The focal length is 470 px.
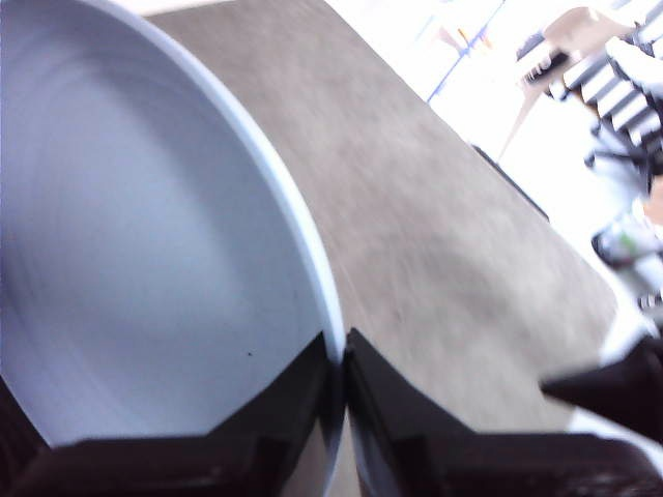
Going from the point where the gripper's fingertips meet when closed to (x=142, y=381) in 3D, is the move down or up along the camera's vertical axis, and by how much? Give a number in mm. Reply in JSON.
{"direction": "down", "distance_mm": 21}

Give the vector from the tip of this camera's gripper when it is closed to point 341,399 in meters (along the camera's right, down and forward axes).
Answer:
(0.000, 0.008, -0.006)

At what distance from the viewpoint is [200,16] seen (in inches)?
27.78

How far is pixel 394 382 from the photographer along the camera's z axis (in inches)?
3.82

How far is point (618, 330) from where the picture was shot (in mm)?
731

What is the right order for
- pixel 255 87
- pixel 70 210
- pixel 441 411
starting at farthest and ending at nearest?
1. pixel 255 87
2. pixel 70 210
3. pixel 441 411

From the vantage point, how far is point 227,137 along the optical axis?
0.130 meters

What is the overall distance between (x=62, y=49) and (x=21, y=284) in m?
0.102

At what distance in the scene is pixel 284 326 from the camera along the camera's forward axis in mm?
143

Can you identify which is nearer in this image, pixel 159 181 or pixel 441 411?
pixel 441 411

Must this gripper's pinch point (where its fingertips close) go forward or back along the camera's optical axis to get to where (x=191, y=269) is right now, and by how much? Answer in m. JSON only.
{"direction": "forward", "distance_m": 0.036}

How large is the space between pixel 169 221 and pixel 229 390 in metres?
0.062

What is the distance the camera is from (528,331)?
0.649 m

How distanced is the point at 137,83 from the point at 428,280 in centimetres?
52.2

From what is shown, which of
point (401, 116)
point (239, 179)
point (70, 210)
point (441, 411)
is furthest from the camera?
point (401, 116)

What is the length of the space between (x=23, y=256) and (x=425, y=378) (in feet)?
1.455

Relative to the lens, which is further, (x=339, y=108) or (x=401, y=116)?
(x=401, y=116)

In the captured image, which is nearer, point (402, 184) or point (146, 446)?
point (146, 446)

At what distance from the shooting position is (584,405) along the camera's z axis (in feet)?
0.938

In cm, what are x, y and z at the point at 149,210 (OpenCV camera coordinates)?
(-6.3, -1.3, 15.8)

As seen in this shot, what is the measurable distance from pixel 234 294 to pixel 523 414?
0.527 meters

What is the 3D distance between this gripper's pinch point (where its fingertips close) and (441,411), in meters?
0.041

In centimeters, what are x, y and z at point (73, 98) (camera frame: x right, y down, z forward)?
(-8.6, -4.9, 15.2)

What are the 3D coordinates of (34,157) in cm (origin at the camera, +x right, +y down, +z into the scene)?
(-10.9, -3.3, 16.9)

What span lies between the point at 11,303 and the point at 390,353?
0.405 metres

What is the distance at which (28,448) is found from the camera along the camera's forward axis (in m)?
0.342

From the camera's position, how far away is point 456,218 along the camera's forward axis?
710 mm
